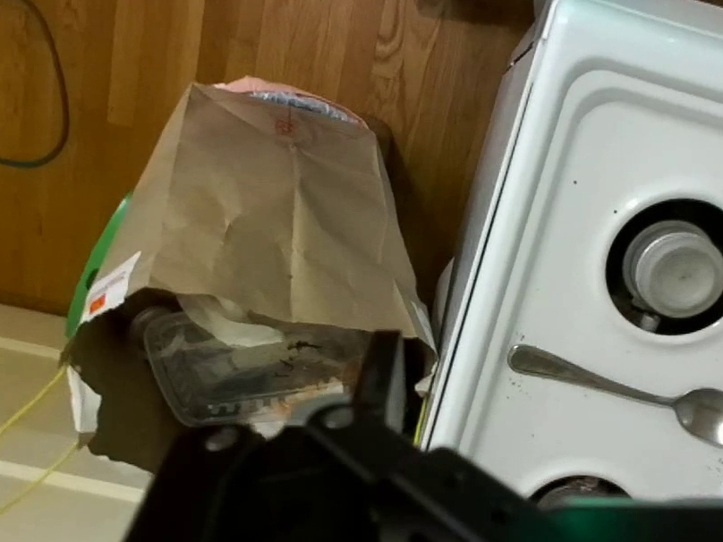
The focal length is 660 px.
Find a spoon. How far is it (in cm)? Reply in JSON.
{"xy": [717, 416], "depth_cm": 48.8}
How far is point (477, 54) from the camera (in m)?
1.368
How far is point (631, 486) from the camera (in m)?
0.517
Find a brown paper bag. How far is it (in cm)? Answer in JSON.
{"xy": [259, 228], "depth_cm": 60.4}
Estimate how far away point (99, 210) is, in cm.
151.4
